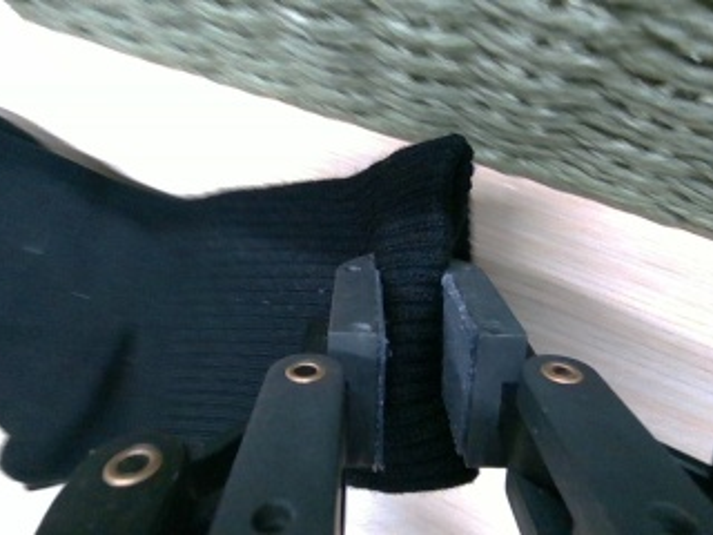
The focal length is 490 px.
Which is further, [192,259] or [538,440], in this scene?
[192,259]

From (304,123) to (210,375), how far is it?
86 millimetres

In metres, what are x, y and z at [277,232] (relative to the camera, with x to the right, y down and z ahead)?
(-0.020, -0.009, 0.124)

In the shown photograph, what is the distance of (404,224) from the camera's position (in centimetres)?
9.9

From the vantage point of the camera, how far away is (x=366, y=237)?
0.111m

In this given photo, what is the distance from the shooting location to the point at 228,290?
12.8cm

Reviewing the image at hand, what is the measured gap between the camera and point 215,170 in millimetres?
161

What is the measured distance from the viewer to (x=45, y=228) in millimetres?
155

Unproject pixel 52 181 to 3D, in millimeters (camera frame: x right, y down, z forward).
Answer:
(-99, -28, 159)

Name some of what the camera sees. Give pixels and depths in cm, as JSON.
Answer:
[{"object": "woven basket", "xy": [564, 76], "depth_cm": 9.5}, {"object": "cuff", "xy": [417, 224], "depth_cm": 9.6}]

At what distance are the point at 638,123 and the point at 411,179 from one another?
0.161 feet

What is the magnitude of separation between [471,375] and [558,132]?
0.234ft

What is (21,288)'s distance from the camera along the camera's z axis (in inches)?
6.01

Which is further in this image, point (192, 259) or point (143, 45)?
point (143, 45)

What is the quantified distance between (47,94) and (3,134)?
23 millimetres

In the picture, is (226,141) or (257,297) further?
(226,141)

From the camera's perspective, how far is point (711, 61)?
3.03 inches

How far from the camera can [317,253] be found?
0.118 metres
